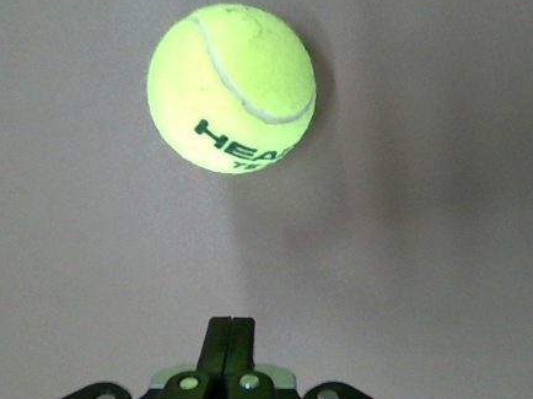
1. I'm about to grab the tennis ball at 230,74. How wide is it? No need to be exact. Don't use digits.
Sixty-two millimetres
2. How far is the tennis ball at 230,74 from me, looking through this camera? No need to be exact. Don't use digits.
One hundred sixty millimetres
